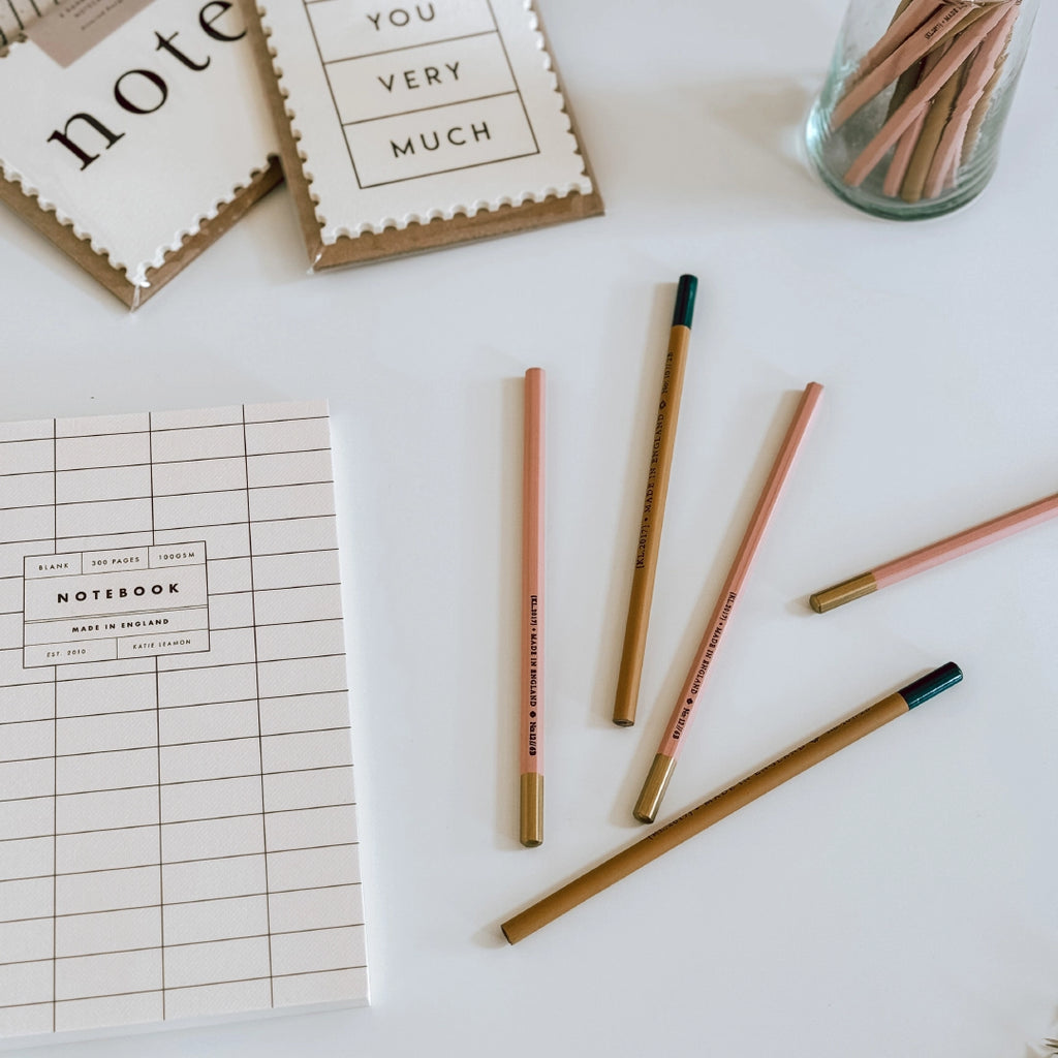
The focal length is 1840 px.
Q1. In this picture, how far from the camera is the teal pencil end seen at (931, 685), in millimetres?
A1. It's 642 mm away.

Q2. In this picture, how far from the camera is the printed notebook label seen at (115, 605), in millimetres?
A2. It's 634 mm away.

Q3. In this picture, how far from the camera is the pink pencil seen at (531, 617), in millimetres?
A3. It's 643 mm away.

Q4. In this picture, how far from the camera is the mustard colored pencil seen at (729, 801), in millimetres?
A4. It's 623 mm away.

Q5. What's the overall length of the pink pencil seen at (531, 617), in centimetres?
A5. around 16.7 cm

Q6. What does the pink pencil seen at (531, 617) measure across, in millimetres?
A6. It's about 6 mm across.

